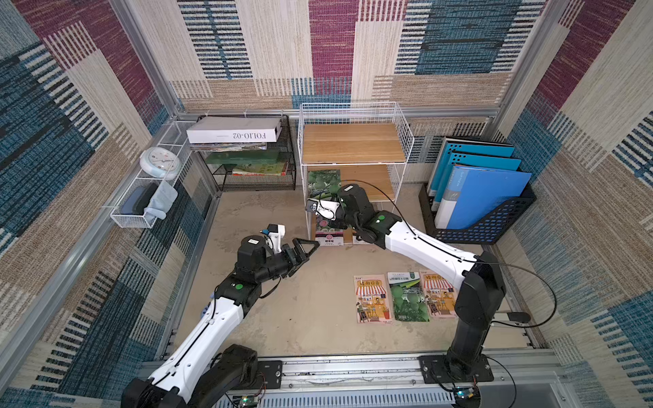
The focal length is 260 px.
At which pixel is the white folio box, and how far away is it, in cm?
(269, 128), 80.3 cm
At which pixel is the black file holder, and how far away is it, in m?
(484, 231), 0.958 m
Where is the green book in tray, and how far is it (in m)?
(244, 157), 0.971 m
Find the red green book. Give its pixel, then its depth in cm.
(262, 169), 102.3 cm
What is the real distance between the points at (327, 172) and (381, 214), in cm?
35.9
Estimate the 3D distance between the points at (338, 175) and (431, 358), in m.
0.644
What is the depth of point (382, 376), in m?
0.748
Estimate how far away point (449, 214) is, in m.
0.949
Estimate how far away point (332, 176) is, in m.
0.907
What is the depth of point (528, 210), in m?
0.863
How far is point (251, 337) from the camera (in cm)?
82.2
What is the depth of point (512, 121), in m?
0.930
